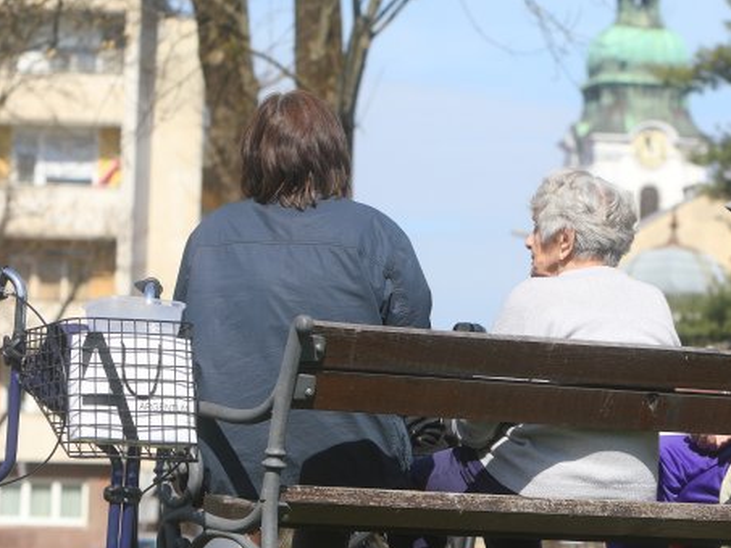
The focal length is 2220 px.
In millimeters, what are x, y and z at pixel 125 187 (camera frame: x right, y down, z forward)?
(-6646, -2389, 61807)

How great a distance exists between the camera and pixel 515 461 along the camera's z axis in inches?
248

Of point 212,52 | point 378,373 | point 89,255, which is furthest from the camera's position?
point 89,255

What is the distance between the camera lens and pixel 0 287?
7.04 metres

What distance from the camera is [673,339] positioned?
648 centimetres

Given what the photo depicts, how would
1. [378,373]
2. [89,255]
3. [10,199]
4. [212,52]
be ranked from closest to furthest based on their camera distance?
[378,373], [212,52], [10,199], [89,255]

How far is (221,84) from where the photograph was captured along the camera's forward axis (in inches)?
651

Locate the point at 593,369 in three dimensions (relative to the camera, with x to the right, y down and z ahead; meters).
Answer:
(0.61, 0.26, 5.98)

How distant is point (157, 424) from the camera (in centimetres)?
617

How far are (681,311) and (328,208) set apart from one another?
1384 inches

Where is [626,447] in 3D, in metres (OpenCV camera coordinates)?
(0.74, 0.49, 6.27)

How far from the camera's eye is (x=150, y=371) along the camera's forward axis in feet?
20.3

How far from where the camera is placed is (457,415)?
5.89 metres

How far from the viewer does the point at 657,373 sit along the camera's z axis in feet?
19.8

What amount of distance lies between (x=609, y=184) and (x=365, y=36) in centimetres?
1035

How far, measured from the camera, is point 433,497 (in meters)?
5.80

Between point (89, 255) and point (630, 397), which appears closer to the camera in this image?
point (630, 397)

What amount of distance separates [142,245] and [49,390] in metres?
57.8

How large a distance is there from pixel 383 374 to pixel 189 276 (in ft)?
2.95

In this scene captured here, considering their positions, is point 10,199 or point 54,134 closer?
point 10,199

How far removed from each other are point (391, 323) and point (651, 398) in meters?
0.84

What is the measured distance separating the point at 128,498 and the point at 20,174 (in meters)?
59.0

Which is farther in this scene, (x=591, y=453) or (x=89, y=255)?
(x=89, y=255)
